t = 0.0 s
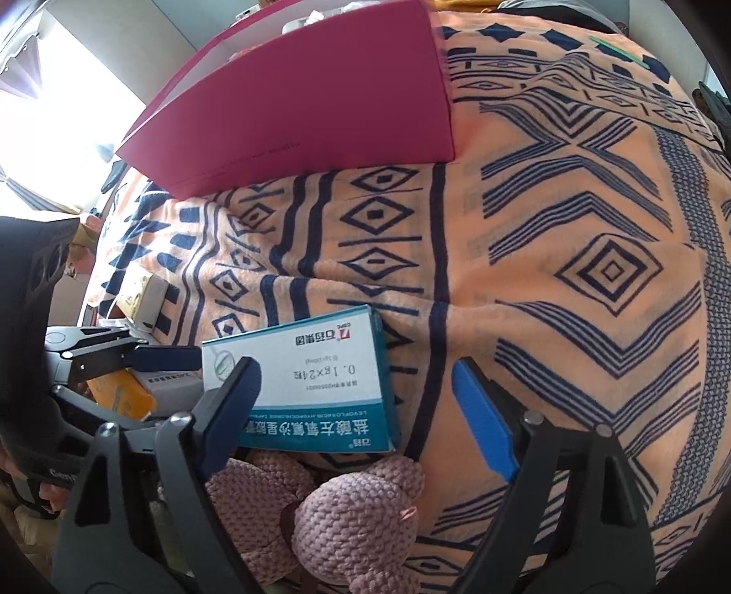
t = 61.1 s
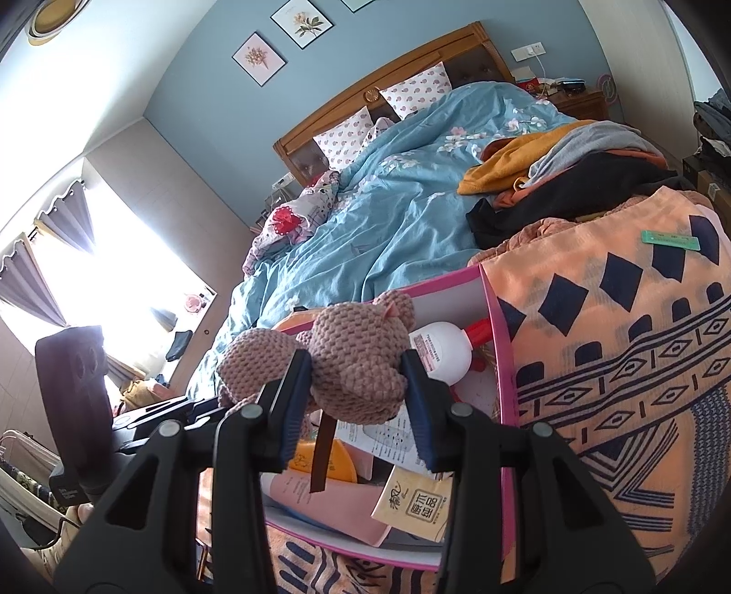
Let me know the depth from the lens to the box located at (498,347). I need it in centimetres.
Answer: About 17.2 cm
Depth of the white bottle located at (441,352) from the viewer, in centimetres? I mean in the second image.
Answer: About 24.8 cm
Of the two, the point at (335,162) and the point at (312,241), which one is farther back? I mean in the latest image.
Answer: The point at (335,162)
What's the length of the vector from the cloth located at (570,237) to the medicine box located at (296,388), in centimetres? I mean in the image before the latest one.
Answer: About 16.0 cm
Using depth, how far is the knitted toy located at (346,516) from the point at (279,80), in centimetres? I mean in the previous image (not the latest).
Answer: About 20.0 cm
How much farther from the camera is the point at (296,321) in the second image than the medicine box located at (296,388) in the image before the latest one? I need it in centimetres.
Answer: 46.2 cm
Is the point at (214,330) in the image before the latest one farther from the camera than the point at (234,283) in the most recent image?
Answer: No
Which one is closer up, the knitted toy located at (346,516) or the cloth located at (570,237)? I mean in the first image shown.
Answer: The knitted toy
